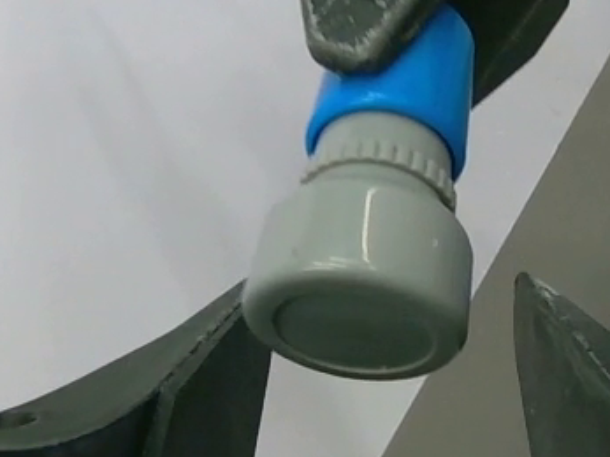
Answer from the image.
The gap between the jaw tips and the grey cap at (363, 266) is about 6.0 centimeters.
